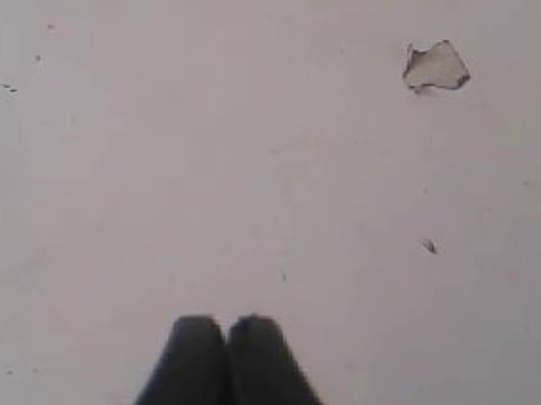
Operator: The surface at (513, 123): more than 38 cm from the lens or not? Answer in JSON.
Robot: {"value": false}
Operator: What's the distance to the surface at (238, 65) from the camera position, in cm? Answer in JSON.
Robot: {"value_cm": 30.9}
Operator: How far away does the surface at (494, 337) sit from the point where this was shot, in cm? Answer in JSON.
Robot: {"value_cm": 24.6}
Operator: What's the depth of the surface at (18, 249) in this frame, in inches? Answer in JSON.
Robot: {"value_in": 10.5}
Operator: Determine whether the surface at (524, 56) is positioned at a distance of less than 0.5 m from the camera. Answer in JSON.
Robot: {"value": true}
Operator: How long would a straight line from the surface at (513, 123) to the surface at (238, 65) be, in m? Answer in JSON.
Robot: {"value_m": 0.089}
